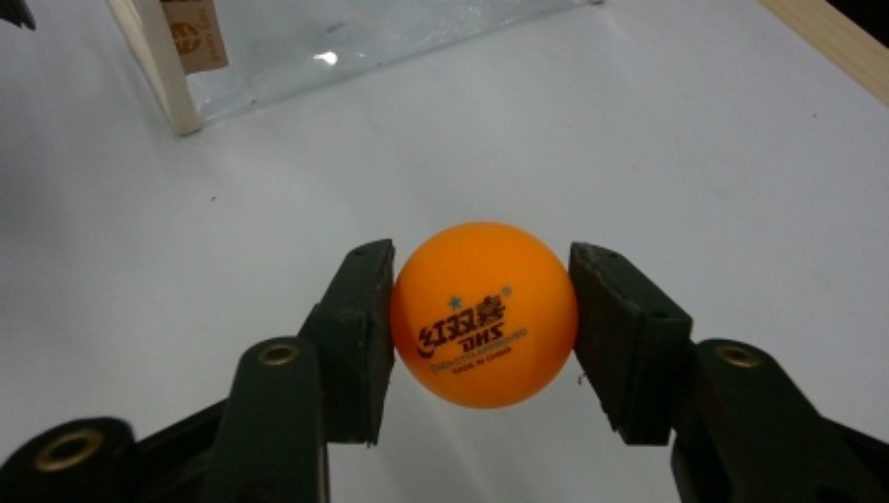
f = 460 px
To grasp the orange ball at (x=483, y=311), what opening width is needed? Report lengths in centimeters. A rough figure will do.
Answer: Maybe 3 centimeters.
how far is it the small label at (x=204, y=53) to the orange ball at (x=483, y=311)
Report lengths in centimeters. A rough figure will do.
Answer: About 17 centimeters.
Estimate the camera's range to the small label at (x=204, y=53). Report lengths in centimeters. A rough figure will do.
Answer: Approximately 18 centimeters.
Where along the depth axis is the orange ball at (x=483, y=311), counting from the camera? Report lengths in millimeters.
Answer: The camera is 69 millimeters from the orange ball at (x=483, y=311).
